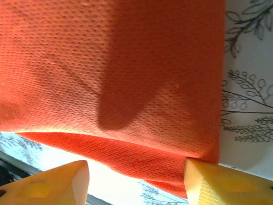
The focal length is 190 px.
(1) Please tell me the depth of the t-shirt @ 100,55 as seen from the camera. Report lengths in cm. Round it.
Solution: The camera is 7 cm from the t-shirt @ 100,55.
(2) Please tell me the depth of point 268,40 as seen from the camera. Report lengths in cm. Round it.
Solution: The camera is 6 cm from point 268,40.
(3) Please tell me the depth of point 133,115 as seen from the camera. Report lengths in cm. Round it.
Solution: The camera is 8 cm from point 133,115.
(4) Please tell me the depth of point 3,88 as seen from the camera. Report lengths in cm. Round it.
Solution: The camera is 10 cm from point 3,88.
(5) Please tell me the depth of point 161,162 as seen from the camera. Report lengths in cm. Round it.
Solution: The camera is 10 cm from point 161,162.
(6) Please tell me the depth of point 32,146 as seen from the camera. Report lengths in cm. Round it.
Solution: The camera is 23 cm from point 32,146.
